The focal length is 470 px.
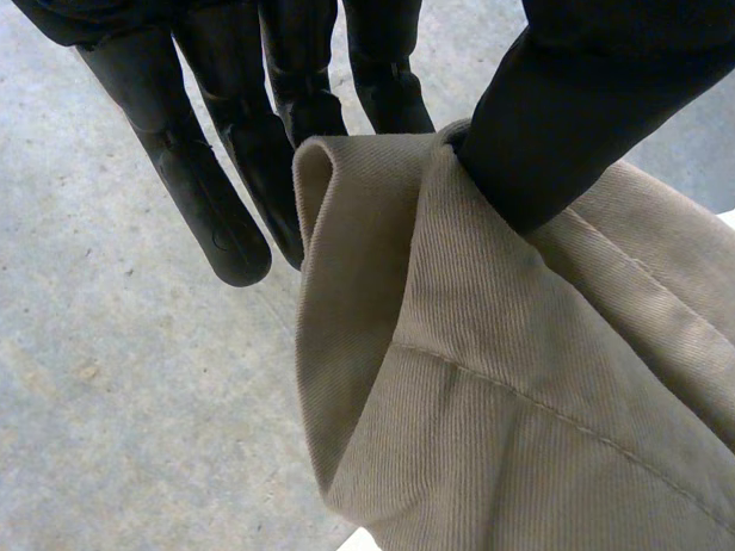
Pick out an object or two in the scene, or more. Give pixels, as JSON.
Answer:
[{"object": "garment", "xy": [481, 403]}]

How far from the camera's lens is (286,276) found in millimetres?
708

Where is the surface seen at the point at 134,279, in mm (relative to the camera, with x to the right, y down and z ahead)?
(-323, 6, 643)

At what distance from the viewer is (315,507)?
667 millimetres

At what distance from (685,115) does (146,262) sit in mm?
1119

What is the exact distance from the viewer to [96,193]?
64.6 centimetres

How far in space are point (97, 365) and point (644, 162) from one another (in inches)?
41.48

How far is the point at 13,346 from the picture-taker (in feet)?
1.930

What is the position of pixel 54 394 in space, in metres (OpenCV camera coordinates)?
(-0.403, 0.153, 0.593)

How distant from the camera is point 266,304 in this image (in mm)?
692

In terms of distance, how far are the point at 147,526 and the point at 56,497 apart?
11.6 centimetres

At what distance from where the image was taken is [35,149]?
24.90 inches

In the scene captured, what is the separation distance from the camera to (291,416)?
0.677 m

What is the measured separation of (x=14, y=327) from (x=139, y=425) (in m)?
0.201

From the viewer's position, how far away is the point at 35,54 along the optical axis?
653mm
